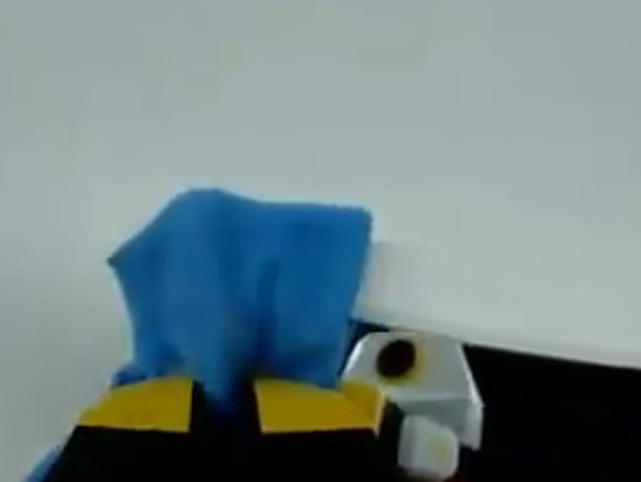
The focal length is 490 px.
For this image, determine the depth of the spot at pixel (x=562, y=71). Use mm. Roughly 148 mm.
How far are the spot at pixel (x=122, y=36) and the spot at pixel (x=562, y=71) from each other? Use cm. They're about 17.4 cm apart.
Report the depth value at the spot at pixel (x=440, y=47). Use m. Roughly 0.157 m from the viewpoint.
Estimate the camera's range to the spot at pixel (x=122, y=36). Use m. The spot at pixel (x=122, y=36) sits about 0.182 m away.
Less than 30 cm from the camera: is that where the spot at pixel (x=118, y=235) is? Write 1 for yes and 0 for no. 1
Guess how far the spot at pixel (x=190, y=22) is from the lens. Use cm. Approximately 17.7 cm.
